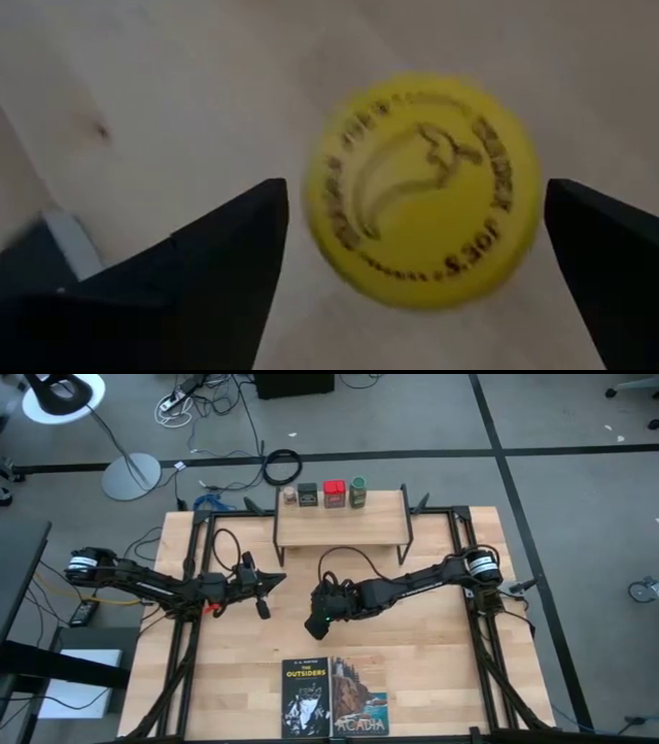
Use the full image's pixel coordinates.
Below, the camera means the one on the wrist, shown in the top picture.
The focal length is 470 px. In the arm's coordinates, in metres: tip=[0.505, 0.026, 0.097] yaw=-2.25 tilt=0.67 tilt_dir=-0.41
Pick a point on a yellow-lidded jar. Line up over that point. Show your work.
Yellow-lidded jar: pixel (425, 190)
Where the gripper would land: (417, 197)
Offset right in the image ≈ 0.003 m
Offset up in the image ≈ -0.001 m
Image right, in the arm's axes = (cos(yaw), sin(yaw)) = (cos(-2.25), sin(-2.25)) = (-0.628, -0.778)
Image up, in the arm's axes = (-sin(yaw), cos(yaw)) = (0.778, -0.628)
Move = offset right × image right + offset up × image up = 0.003 × (-0.628, -0.778) + (-0.001) × (0.778, -0.628) = (-0.003, -0.002) m
New position = tip + move = (0.505, 0.026) + (-0.003, -0.002) = (0.502, 0.024) m
Distance to move = √((-0.003)² + (-0.002)²) = 0.004 m
Already lined up (within 0.02 m)? 0.004 < 0.02, so yes
